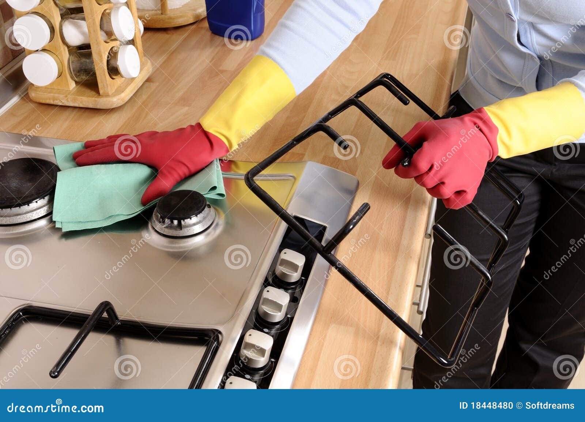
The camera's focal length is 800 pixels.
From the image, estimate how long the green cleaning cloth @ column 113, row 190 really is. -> 19.9 centimetres
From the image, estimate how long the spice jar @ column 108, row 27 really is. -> 9.9 centimetres
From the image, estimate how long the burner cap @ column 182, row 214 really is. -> 7.4 centimetres
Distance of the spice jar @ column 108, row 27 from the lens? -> 108.6 centimetres
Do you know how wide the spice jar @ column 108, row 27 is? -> 4.0 centimetres
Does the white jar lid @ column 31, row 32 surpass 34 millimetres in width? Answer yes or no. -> Yes
